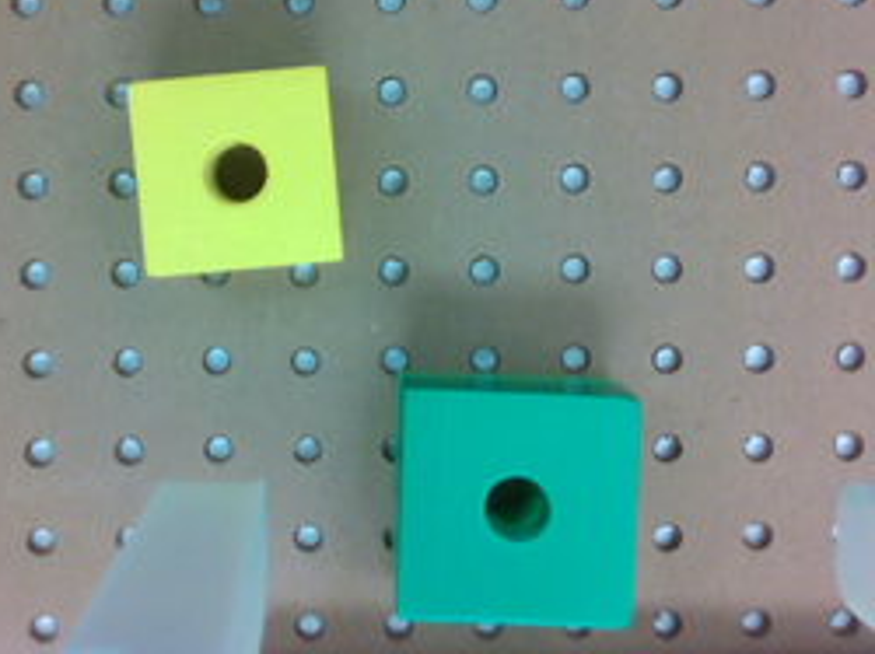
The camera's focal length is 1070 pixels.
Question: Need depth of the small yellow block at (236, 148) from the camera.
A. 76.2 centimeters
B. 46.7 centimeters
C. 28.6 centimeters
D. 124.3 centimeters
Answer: C

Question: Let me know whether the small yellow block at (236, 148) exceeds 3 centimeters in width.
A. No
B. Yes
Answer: B

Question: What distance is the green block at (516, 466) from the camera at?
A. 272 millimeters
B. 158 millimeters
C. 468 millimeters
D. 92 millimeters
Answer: A

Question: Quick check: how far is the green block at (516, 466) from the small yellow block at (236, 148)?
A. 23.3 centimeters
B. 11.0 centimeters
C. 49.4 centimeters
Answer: B

